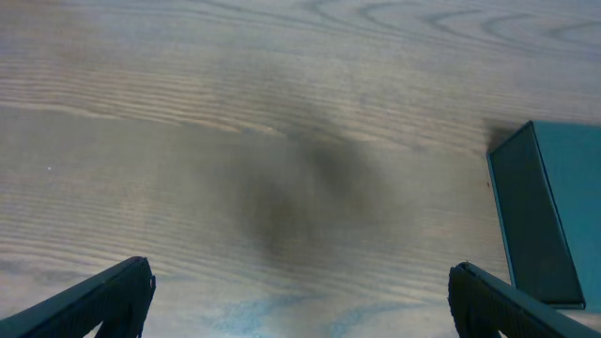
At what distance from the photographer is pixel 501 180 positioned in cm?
35.6

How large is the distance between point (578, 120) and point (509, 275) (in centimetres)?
25.6

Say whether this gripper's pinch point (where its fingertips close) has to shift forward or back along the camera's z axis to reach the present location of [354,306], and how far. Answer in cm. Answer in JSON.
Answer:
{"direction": "forward", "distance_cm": 21.6}

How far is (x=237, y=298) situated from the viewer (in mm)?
311

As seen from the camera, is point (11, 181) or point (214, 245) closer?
point (214, 245)

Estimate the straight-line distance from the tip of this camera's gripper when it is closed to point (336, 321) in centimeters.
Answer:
24.3

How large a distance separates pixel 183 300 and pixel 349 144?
10.19 inches

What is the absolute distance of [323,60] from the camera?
44.6cm

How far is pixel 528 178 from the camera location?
312 mm

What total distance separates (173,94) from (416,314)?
399mm

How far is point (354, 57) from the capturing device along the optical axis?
1.475ft

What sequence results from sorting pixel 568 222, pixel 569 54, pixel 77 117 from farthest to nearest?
1. pixel 569 54
2. pixel 77 117
3. pixel 568 222

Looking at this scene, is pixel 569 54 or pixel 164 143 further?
pixel 569 54

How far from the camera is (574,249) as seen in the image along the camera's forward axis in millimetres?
258

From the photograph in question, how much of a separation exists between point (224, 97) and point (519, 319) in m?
0.402

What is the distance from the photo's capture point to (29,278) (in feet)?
1.025

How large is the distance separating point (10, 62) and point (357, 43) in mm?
499

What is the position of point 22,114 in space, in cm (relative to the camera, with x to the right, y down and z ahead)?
(-36.6, -7.2, 39.3)

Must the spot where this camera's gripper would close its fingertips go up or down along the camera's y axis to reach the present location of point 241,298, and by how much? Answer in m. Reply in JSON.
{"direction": "down", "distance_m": 0.098}

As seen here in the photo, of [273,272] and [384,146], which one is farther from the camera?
[384,146]

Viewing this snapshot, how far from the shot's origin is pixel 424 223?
0.349 m

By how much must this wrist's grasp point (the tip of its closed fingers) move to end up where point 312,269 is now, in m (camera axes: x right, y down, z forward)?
(0.011, 0.073, 0.229)

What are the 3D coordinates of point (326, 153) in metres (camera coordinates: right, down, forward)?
(0.029, -0.020, 0.383)

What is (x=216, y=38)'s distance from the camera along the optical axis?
0.458 metres

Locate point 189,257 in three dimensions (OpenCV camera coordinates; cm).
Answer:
(-12.2, 9.4, 32.6)

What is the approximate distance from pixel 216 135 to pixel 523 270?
377 mm

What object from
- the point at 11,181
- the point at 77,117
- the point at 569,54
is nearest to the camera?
the point at 11,181
